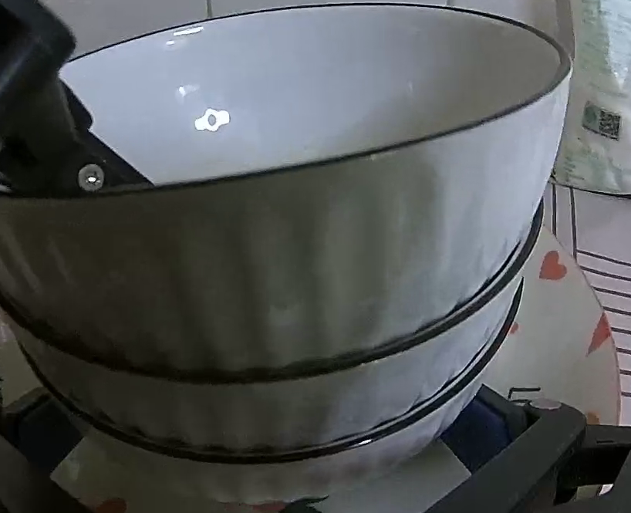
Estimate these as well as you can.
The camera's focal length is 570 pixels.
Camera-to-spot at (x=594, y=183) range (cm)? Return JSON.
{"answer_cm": 28.7}
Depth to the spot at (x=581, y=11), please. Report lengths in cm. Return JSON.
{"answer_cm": 24.3}
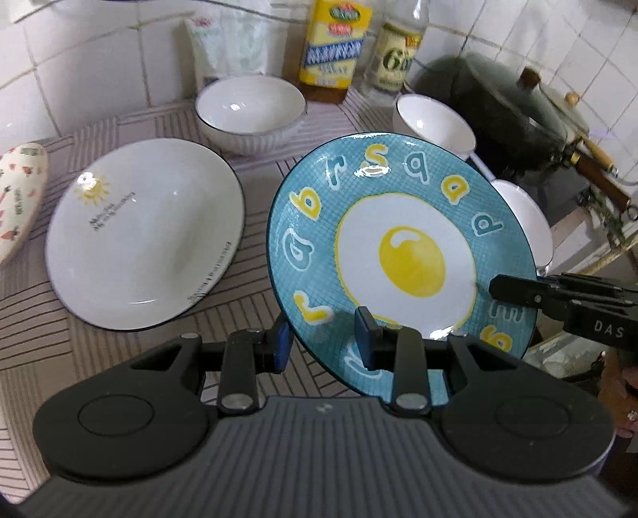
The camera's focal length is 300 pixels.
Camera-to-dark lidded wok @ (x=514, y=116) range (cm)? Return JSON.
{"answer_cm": 36.7}
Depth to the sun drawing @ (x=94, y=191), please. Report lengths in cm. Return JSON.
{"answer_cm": 24.1}
